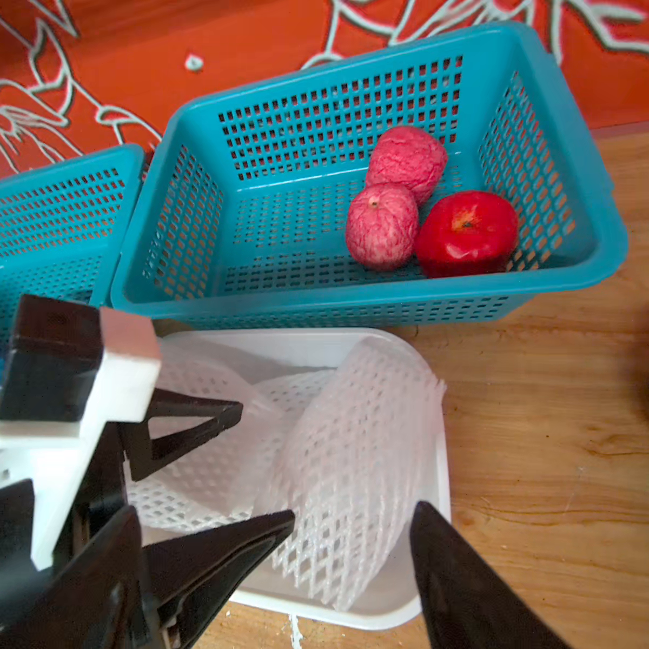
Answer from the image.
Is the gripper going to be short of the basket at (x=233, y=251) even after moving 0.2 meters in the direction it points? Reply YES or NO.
YES
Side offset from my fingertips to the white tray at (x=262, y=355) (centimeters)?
left: 1.5
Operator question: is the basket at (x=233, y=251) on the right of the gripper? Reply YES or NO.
NO
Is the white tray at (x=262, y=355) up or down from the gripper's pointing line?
down
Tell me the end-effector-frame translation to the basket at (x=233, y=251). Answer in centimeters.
left: 5.6, down: 3.9, forward: 35.1
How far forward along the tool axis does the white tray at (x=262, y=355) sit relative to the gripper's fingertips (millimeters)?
194
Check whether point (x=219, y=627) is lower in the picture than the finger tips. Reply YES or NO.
YES
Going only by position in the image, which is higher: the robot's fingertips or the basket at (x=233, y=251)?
the basket at (x=233, y=251)
